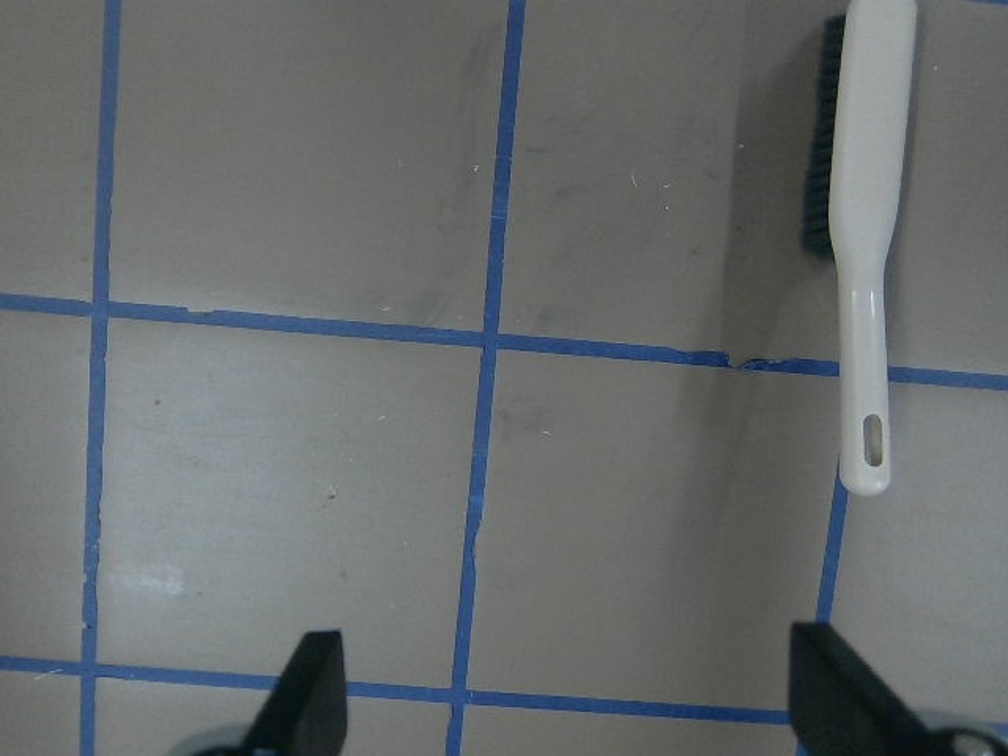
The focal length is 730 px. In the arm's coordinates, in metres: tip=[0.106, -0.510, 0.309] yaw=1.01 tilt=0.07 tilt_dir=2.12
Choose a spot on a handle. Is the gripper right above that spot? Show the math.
Handle: pixel (867, 471)
Going straight down, the gripper lands at: (515, 451)
Gap right in the picture ≈ 0.181 m
Gap up in the picture ≈ -0.003 m
Picture right, in the arm's axes = (cos(yaw), sin(yaw)) = (cos(1.01), sin(1.01)) = (0.532, 0.847)
Picture up, in the arm's axes = (-sin(yaw), cos(yaw)) = (-0.847, 0.532)
Move = gap right × picture right + gap up × picture up = 0.181 × (0.532, 0.847) + (-0.003) × (-0.847, 0.532) = (0.099, 0.152) m
Target = tip + move = (0.106, -0.510) + (0.099, 0.152) = (0.205, -0.358) m
Length of the move = √(0.099² + 0.152²) = 0.181 m
Lined up (within 0.02 m)? 0.181 ≥ 0.02, so no
